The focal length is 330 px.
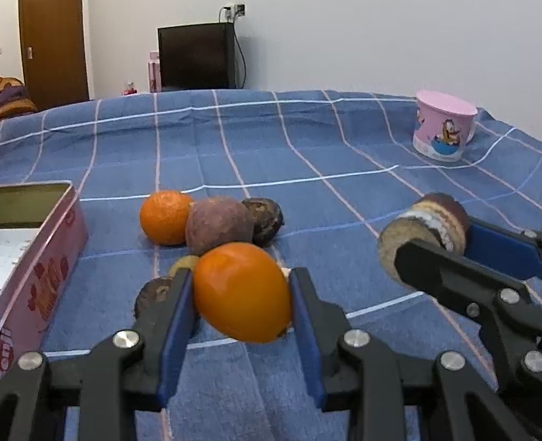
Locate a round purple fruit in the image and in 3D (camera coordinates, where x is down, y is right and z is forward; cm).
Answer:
(219, 225), at (0.3, -3.2, 20.2)

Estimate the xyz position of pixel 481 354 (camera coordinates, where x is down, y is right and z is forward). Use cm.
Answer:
(8.5, 13.2, 16.0)

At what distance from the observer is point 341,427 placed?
0.13 m

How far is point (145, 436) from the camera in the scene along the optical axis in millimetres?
119

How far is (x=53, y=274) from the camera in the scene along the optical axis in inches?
7.03

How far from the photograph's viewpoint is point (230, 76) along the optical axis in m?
1.60

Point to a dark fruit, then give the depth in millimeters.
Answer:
(264, 218), 244 millimeters

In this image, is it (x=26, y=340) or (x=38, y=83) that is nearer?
(x=26, y=340)

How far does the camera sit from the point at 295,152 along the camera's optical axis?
0.42 meters

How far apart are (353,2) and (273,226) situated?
126.0 centimetres

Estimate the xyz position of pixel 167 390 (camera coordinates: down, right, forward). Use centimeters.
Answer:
(4.2, -2.4, 7.0)

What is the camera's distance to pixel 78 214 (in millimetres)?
225

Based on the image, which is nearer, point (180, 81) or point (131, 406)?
point (131, 406)

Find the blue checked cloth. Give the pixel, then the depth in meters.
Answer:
[358, 172], 0.374 meters

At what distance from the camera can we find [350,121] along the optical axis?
47.9 cm

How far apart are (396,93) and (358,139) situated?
32.83 inches

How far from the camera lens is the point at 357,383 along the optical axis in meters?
0.07

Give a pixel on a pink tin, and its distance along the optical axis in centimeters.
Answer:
(46, 284), 16.8 centimeters

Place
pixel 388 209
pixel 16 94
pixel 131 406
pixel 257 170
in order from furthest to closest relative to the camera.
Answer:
pixel 16 94 > pixel 257 170 > pixel 388 209 > pixel 131 406

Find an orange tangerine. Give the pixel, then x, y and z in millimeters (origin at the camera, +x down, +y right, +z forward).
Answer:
(166, 217), at (-2, -76, 230)

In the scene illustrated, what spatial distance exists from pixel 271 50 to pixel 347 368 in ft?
5.50

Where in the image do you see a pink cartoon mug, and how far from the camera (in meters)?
(443,133), 0.413 meters

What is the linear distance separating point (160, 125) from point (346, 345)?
0.41 m
